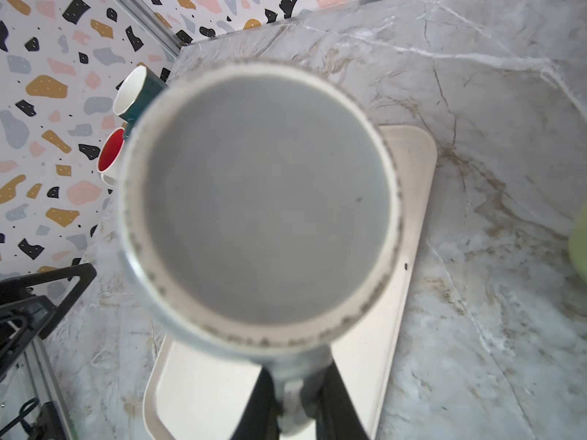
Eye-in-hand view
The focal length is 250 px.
the point at (459, 168) z distance from camera (centimetres): 21.6
farther of the point at (83, 112) and the point at (386, 373): point at (83, 112)
the point at (486, 226)/the point at (195, 365) closer to camera: point at (486, 226)
depth at the point at (455, 153) (centimetres): 22.2
camera-to-point at (526, 310) distance (centimetres): 16.9
